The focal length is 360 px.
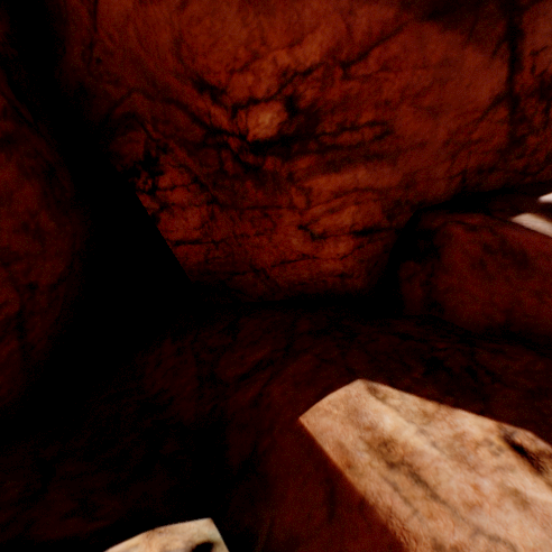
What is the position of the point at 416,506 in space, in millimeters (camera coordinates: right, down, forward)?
(1303, 2136, 3323)

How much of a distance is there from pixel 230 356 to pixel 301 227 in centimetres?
243

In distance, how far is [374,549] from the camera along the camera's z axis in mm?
3210

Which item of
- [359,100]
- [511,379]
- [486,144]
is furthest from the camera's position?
[486,144]

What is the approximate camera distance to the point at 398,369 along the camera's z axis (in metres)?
4.68

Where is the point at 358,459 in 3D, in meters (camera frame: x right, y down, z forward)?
(0.86, 1.91, 3.74)

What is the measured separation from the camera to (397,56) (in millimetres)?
4556

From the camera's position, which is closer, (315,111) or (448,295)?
(315,111)

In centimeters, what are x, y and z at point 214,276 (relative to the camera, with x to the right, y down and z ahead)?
(-122, 1, 716)

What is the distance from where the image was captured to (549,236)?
194 inches

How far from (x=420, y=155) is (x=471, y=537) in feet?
15.7

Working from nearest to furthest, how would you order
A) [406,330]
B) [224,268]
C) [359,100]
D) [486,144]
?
[359,100], [406,330], [486,144], [224,268]

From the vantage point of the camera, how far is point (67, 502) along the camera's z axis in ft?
12.2

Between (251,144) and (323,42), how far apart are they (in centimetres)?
157

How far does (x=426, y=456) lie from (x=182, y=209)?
210 inches

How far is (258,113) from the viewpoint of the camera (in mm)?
4930

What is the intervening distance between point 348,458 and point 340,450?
4.4 inches

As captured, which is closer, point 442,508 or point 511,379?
point 442,508

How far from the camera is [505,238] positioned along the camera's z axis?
510cm

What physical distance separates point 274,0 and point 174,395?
18.2 ft

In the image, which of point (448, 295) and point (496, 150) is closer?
point (448, 295)

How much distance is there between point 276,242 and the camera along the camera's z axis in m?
6.44

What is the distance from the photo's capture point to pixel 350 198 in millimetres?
5441
